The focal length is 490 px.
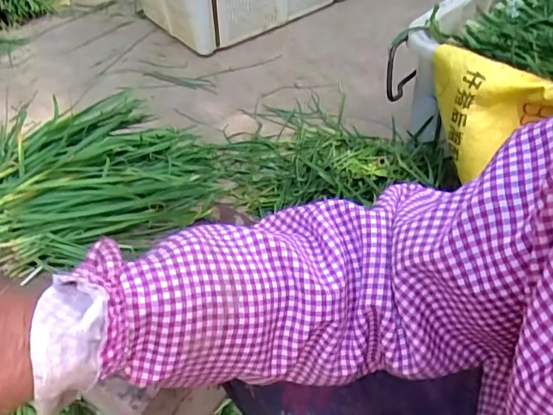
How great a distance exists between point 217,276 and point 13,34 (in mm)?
1439

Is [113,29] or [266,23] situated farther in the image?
[266,23]

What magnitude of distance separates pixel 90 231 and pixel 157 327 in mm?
424

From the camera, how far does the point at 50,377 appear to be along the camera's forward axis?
8.29 inches

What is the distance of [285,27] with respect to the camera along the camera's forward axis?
1619 mm

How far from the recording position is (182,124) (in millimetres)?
1179

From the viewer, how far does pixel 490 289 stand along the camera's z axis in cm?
25.8

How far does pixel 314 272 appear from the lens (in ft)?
0.993

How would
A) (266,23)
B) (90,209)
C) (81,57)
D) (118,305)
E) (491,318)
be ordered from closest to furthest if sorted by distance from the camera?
(118,305) → (491,318) → (90,209) → (81,57) → (266,23)

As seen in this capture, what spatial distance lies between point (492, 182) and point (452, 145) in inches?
20.57

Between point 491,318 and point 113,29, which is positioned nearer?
point 491,318

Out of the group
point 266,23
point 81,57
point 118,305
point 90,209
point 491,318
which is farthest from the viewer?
point 266,23

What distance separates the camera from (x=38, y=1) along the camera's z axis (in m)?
1.417

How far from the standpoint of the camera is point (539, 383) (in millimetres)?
212

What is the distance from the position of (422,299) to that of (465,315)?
0.025m

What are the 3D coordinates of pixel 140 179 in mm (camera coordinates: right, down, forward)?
(-193, -40, 690)

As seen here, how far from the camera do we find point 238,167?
3.623 ft

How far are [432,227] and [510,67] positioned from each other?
514mm

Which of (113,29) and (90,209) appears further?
(113,29)

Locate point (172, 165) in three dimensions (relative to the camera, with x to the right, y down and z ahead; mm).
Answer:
(-157, -62, 729)

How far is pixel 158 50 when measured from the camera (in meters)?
1.360

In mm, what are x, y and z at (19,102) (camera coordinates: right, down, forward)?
(-655, -267, 1223)

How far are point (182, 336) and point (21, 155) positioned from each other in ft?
1.759
